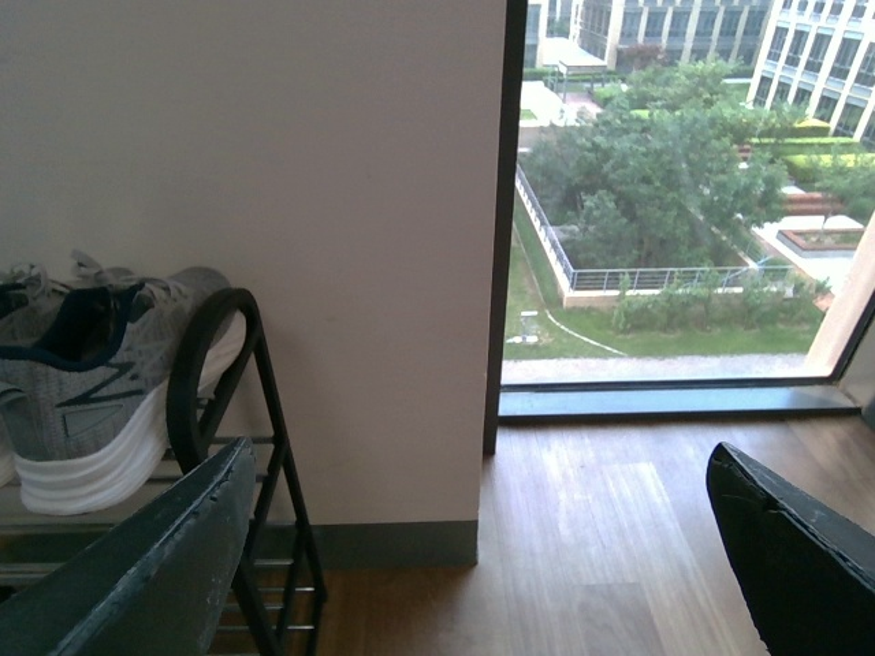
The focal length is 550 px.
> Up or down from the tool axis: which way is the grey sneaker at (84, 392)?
down
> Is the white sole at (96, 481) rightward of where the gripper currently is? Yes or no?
no
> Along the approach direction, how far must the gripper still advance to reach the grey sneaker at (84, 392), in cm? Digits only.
19.3
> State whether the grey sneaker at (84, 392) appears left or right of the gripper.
left
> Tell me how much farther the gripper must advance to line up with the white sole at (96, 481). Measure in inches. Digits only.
6.9
